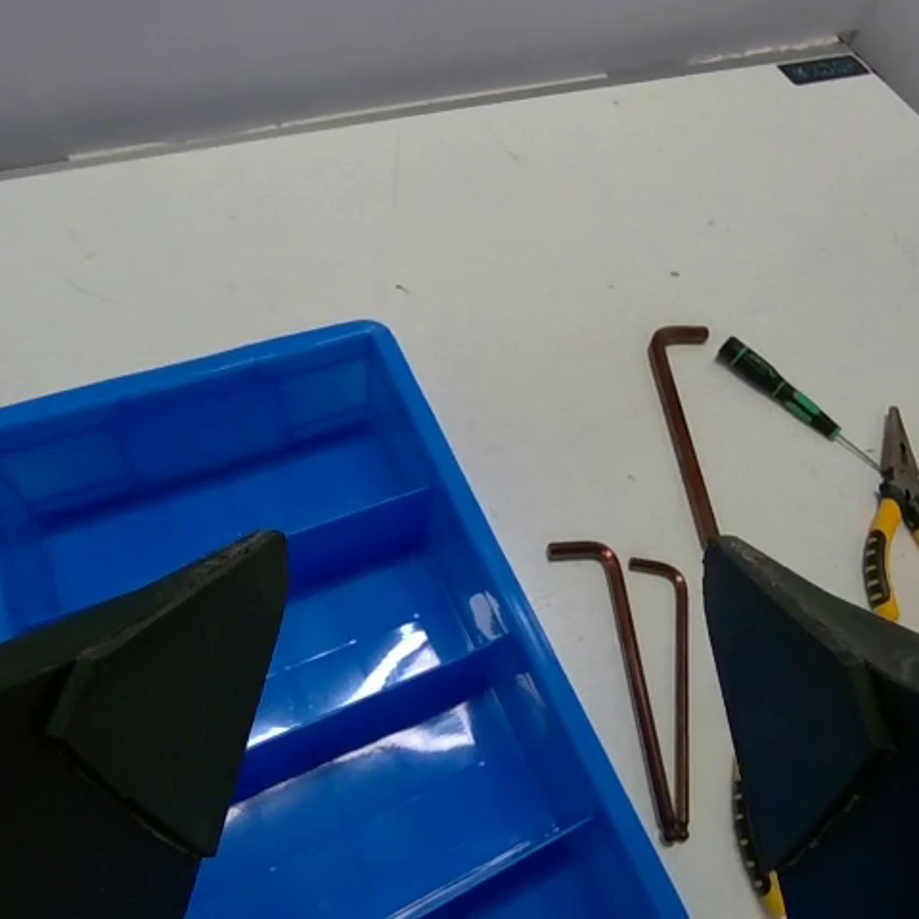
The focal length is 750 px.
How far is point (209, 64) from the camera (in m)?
0.528
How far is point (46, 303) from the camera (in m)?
0.448
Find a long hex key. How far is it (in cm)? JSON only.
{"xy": [560, 550], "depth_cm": 42.5}
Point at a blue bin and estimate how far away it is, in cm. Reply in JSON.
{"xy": [427, 774], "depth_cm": 35.3}
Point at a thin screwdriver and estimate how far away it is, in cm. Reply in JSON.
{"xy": [734, 355], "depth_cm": 51.6}
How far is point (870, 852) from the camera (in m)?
0.077
